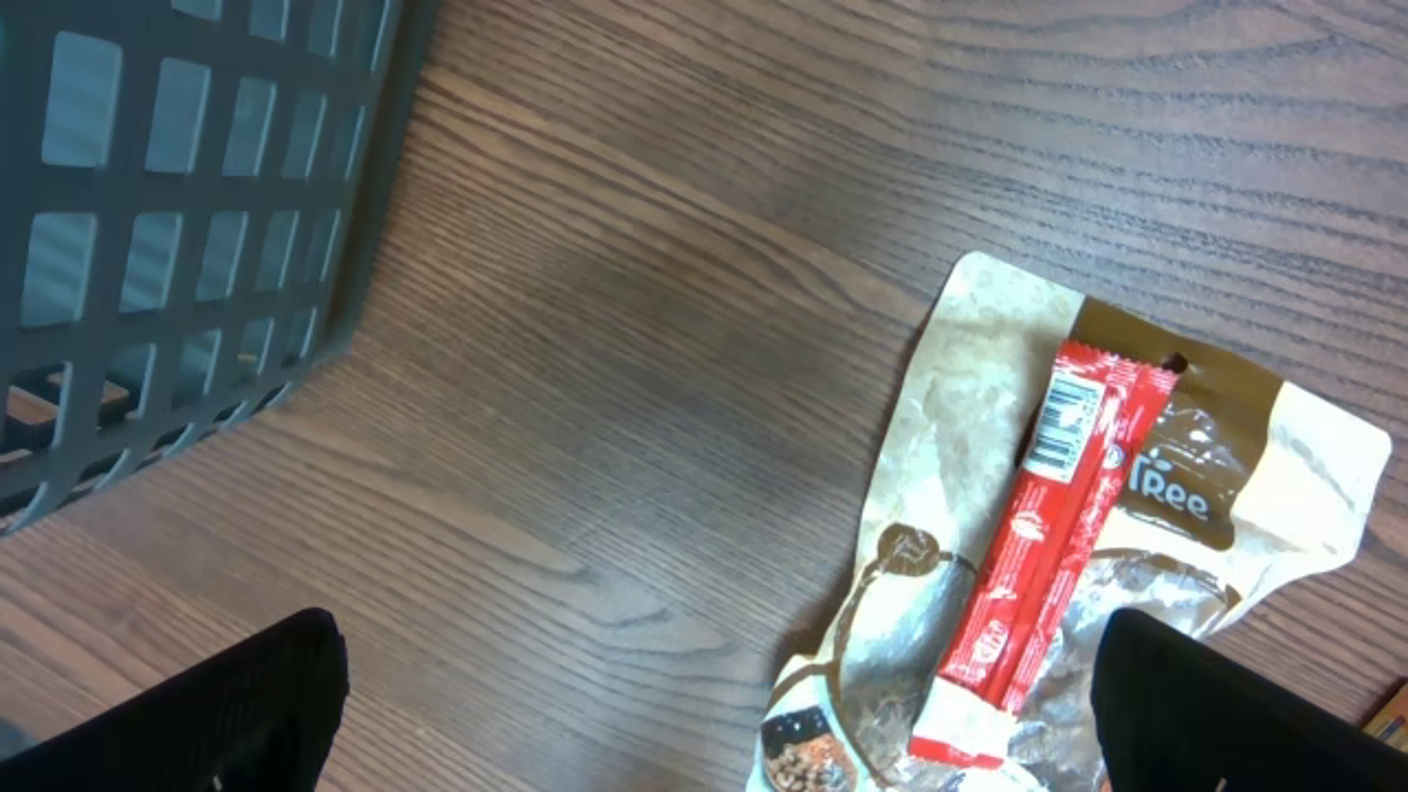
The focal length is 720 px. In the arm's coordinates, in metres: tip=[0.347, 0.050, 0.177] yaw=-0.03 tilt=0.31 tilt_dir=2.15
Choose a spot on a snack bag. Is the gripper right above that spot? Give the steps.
Snack bag: at (1239, 513)
Where the gripper would land: (792, 392)
Offset right in the picture: about 0.147 m
Offset up in the picture: about -0.027 m
Picture right, in the arm's axes = (cos(yaw), sin(yaw)) = (cos(-0.03), sin(-0.03)) = (1.000, -0.030)
Picture up, in the arm's axes = (-sin(yaw), cos(yaw)) = (0.030, 1.000)
Move = offset right * picture right + offset up * picture up = 0.147 * (1.000, -0.030) + (-0.027) * (0.030, 1.000) = (0.146, -0.031) m
Target = tip + move = (0.347, 0.050) + (0.146, -0.031) = (0.493, 0.019) m
Length of the move = sqrt(0.146^2 + (-0.031)^2) = 0.149 m
Lined up (within 0.02 m)? 0.149 >= 0.02, so no
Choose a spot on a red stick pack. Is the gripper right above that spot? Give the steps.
Red stick pack: at (1107, 394)
Where the gripper would land: (792, 392)
Offset right in the picture: about 0.098 m
Offset up in the picture: about 0.012 m
Picture right, in the arm's axes = (cos(yaw), sin(yaw)) = (cos(-0.03), sin(-0.03)) = (1.000, -0.030)
Picture up, in the arm's axes = (-sin(yaw), cos(yaw)) = (0.030, 1.000)
Move = offset right * picture right + offset up * picture up = 0.098 * (1.000, -0.030) + 0.012 * (0.030, 1.000) = (0.098, 0.009) m
Target = tip + move = (0.347, 0.050) + (0.098, 0.009) = (0.445, 0.059) m
Length of the move = sqrt(0.098^2 + 0.009^2) = 0.098 m
Lined up (within 0.02 m)? 0.098 >= 0.02, so no
